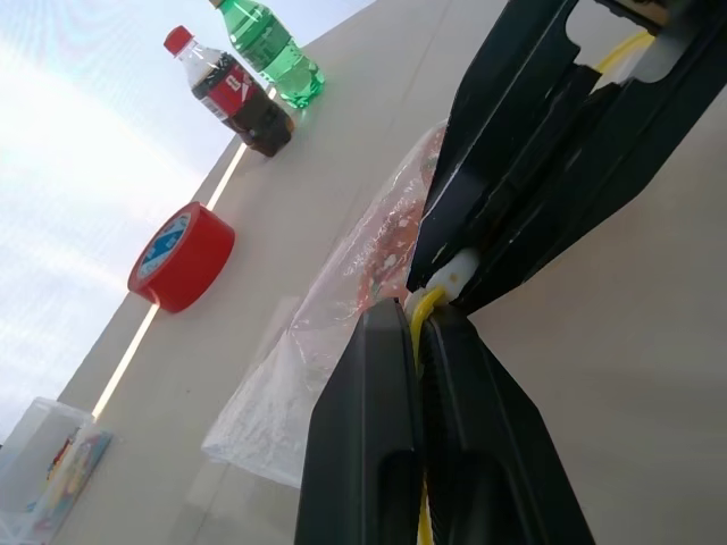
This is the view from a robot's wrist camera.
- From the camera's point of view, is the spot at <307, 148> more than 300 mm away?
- Yep.
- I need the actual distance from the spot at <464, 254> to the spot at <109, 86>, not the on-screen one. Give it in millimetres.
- 822 mm.
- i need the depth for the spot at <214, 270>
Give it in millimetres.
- 450 mm.
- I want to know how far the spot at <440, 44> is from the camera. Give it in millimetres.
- 417 mm.
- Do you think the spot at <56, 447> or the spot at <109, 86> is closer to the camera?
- The spot at <56, 447>.
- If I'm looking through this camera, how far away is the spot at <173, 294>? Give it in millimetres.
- 445 mm.
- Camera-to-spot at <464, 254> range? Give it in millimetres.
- 90 mm.
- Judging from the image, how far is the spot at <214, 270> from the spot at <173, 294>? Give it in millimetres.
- 46 mm.
